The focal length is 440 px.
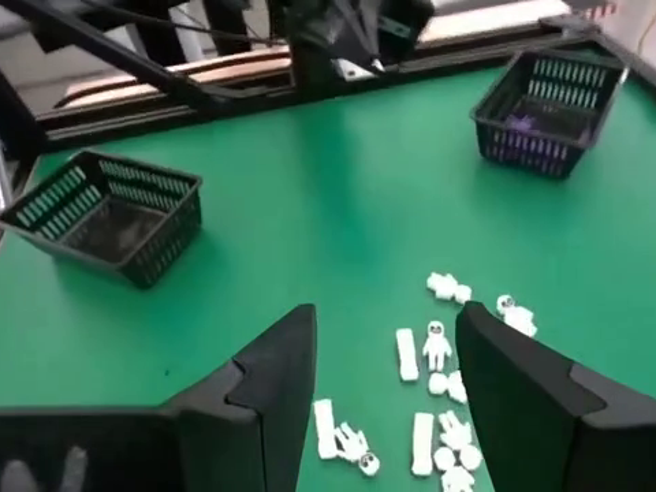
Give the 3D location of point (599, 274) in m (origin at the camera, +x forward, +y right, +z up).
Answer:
(0.349, 0.220, -0.023)

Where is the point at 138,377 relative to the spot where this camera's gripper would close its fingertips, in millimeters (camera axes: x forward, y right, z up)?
(226, -155, -79)

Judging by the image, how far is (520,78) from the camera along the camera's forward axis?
49.2 centimetres

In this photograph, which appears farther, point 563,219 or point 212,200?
point 212,200

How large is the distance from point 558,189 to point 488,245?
0.337 ft

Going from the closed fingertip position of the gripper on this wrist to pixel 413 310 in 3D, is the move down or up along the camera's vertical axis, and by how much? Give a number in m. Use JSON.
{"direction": "down", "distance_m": 0.032}

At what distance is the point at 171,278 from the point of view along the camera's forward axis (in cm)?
39.6

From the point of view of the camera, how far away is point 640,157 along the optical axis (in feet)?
1.418

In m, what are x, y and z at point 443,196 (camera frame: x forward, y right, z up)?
(0.428, 0.112, 0.048)

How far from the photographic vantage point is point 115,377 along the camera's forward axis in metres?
0.337

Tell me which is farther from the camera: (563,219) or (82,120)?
(82,120)

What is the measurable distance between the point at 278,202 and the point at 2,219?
0.240m

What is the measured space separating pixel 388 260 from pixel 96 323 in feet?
0.816

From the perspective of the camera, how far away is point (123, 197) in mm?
466

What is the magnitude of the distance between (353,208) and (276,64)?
0.985ft

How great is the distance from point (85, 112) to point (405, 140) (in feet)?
1.332

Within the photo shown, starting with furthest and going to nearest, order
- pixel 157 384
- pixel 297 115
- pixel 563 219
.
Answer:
1. pixel 297 115
2. pixel 563 219
3. pixel 157 384

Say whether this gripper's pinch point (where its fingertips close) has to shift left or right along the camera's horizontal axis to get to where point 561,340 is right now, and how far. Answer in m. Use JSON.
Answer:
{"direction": "right", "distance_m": 0.153}

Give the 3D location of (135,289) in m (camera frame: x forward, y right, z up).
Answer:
(0.392, -0.166, -0.037)

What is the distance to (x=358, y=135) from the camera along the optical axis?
0.505 meters

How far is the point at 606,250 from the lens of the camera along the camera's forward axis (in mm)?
364

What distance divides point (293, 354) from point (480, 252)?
33.2cm

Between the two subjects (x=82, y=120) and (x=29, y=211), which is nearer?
(x=29, y=211)

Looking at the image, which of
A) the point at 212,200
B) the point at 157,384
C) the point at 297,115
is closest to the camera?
the point at 157,384

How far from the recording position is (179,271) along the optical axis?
0.401 meters

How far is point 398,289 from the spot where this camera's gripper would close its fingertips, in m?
0.257

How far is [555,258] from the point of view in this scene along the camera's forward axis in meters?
0.364
